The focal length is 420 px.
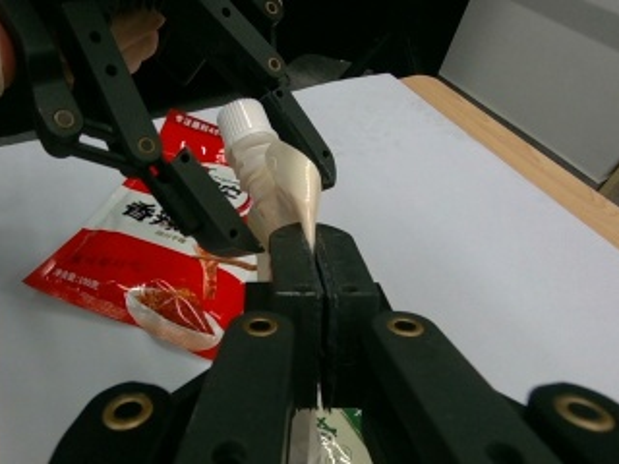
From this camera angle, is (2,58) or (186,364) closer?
(2,58)

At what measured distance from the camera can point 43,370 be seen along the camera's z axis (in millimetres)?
254

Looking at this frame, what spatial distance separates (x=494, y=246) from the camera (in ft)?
1.25

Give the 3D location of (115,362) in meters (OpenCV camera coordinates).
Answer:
(-0.127, 0.086, 0.264)

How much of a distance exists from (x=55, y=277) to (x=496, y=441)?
315 mm

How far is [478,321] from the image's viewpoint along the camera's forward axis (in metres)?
0.33

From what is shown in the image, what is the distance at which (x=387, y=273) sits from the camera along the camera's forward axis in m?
0.35

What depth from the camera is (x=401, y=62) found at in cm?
155.1

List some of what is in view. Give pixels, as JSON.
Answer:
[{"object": "cap", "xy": [242, 116]}]

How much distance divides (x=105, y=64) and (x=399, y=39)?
5.306ft

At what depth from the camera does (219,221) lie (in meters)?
0.13

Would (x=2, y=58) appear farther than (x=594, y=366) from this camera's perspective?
No

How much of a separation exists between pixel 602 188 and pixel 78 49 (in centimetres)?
162.4

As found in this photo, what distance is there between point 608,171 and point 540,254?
1.23 metres

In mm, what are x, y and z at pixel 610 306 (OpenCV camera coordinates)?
(236, 59, 354)

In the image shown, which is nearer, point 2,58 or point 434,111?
point 2,58

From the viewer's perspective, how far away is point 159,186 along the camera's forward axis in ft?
0.43

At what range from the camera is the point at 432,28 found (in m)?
1.57
